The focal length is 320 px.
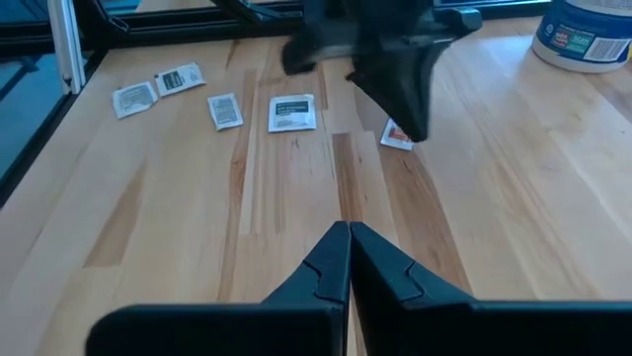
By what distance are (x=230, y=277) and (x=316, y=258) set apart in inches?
7.54

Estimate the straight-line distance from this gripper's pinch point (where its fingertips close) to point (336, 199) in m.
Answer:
0.178

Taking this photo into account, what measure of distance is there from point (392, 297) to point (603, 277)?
0.870 ft

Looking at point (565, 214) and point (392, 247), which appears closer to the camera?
point (392, 247)

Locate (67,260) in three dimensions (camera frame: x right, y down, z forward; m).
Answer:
(-0.208, 0.067, 0.259)

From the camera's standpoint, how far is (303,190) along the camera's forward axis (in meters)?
0.295

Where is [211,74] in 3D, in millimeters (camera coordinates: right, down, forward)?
(-144, -136, 419)

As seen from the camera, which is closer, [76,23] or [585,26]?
[585,26]

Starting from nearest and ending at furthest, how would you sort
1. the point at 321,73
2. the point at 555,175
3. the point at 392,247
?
1. the point at 392,247
2. the point at 555,175
3. the point at 321,73

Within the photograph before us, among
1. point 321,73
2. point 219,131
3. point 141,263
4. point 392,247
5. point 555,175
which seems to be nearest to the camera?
point 392,247

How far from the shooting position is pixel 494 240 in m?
0.255

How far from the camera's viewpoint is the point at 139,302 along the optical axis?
236 mm

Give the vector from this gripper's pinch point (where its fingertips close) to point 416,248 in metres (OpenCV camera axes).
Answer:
(0.065, 0.038, 0.145)

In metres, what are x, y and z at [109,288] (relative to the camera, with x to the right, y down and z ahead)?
(-0.163, 0.084, 0.243)

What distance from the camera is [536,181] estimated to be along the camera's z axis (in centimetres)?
29.0

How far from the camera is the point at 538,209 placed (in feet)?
0.891

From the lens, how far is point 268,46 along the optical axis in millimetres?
456

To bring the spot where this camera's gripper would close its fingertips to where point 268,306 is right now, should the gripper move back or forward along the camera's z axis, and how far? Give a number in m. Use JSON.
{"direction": "back", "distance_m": 0.074}

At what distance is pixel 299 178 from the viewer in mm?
304

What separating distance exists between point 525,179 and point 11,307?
433 millimetres

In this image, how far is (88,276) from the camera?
0.250 m

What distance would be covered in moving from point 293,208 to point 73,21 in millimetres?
393

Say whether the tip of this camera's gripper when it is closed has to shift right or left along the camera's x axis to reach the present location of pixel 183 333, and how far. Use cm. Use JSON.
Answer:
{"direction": "left", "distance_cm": 2.6}

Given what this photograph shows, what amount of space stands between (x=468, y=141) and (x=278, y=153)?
7.59 inches

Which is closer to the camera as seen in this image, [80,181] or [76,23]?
[80,181]

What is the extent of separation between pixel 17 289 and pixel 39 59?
1.222 feet

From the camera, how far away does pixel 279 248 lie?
0.259m
